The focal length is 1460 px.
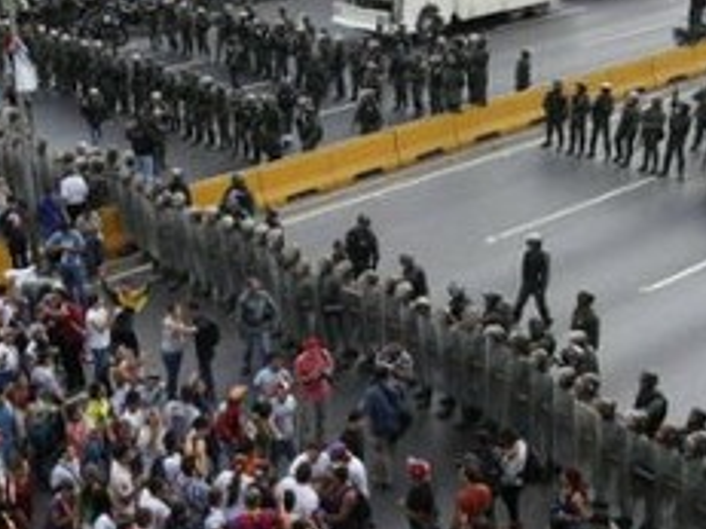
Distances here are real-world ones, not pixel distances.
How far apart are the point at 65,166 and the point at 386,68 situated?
37.1 feet

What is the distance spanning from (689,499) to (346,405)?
17.4ft

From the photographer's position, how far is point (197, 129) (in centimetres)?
2873

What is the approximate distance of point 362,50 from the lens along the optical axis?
31916 mm

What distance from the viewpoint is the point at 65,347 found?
58.8 feet

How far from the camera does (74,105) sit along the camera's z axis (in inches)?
1257

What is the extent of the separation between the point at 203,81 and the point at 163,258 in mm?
7016

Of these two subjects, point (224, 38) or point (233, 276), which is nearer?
point (233, 276)

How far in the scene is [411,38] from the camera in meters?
33.6

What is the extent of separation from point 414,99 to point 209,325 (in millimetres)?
13790

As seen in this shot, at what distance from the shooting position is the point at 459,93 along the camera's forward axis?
29.5 metres

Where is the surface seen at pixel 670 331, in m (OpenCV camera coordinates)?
(4.36, 0.93, 20.32)

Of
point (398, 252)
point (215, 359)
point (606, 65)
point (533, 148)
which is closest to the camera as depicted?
point (215, 359)

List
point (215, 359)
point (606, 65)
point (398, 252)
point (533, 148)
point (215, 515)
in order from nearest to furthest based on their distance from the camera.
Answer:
point (215, 515), point (215, 359), point (398, 252), point (533, 148), point (606, 65)

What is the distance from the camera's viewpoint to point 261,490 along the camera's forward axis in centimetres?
1342

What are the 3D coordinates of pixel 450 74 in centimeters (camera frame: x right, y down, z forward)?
(193, -376, 2939)

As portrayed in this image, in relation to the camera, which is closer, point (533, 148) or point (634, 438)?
point (634, 438)

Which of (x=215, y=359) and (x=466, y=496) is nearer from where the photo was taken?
(x=466, y=496)

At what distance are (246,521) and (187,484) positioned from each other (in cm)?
83

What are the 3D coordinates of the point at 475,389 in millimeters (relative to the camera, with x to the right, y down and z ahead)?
(1404, 1446, 16919)

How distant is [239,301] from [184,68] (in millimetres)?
16969

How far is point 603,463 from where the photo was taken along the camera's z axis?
14.9m

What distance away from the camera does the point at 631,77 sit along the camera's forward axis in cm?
3230
